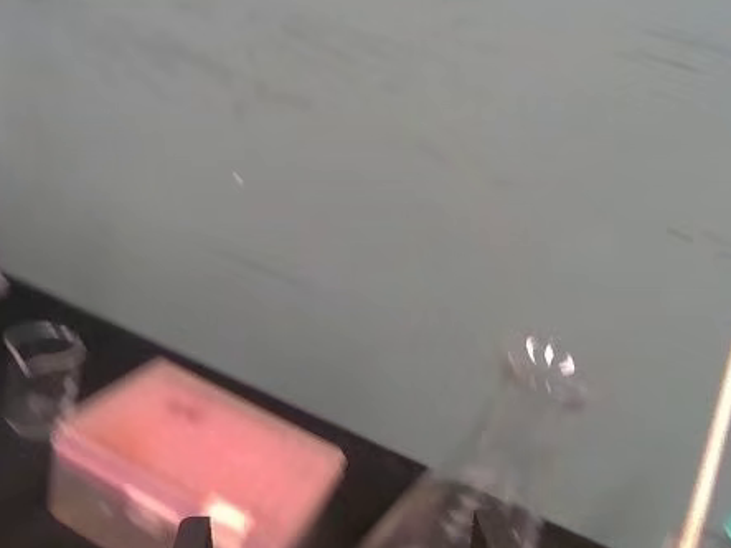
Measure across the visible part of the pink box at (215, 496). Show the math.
Actual size ≈ 11.7 cm
Edges: (76, 415), (296, 544)
Apparent size = √((296 − 76)² + (544 − 415)²) = 255 px
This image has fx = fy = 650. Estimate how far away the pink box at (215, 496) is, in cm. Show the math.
Depth = focal length × actual size / apparent size = 650 × 11.7 / 255 = 29.8 cm
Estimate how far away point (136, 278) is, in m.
0.799
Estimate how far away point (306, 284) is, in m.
0.715
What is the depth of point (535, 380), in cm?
24.4
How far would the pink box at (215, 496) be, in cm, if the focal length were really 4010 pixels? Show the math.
Depth = focal length × actual size / apparent size = 4010 × 11.7 / 255 = 184.0 cm
